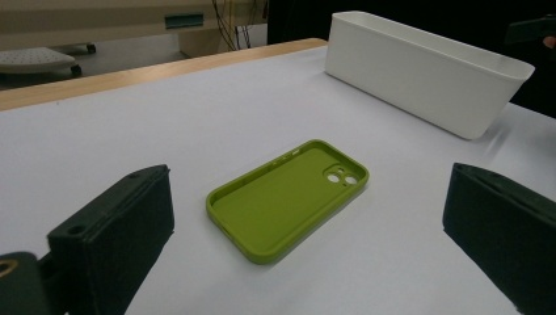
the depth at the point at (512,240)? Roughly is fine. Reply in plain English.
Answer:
I'd say 7cm.
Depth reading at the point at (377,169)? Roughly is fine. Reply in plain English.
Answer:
Roughly 31cm.
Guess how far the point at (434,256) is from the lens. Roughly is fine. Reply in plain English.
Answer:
Depth: 23cm.
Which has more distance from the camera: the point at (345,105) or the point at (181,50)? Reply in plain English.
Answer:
The point at (181,50) sits farther back.
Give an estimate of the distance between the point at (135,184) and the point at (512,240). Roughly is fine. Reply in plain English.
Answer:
Best guess: 9cm.
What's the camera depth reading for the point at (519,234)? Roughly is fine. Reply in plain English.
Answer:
Roughly 6cm.
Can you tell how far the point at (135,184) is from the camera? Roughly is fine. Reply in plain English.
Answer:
Roughly 7cm from the viewpoint.
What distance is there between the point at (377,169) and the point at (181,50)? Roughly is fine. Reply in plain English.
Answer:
Best guess: 204cm.
